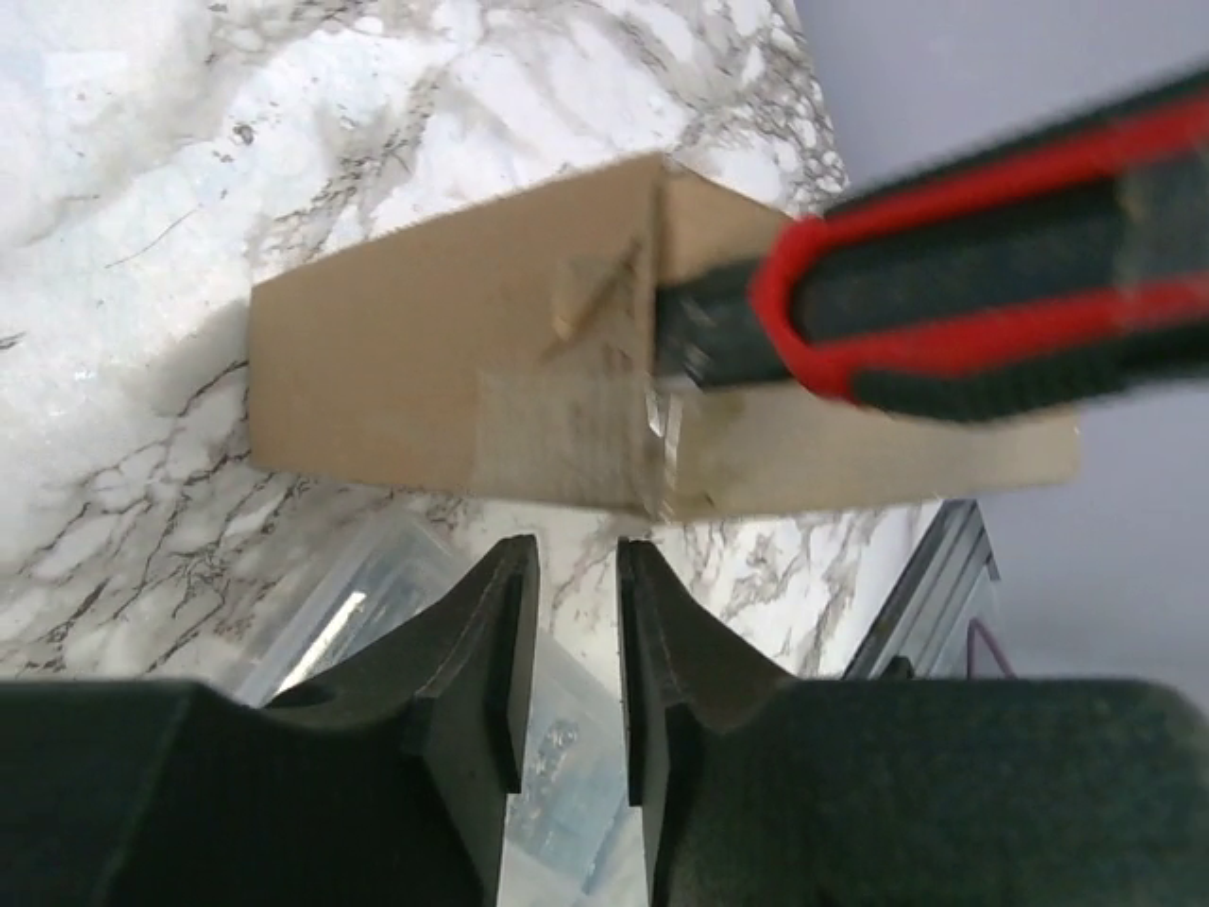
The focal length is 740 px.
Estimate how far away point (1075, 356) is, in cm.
7.9
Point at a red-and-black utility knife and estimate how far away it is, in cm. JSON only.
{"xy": [1026, 274], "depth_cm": 8.4}
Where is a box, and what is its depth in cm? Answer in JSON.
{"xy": [463, 354], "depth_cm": 15.6}
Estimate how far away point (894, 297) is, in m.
0.095
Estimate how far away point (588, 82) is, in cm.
38.4
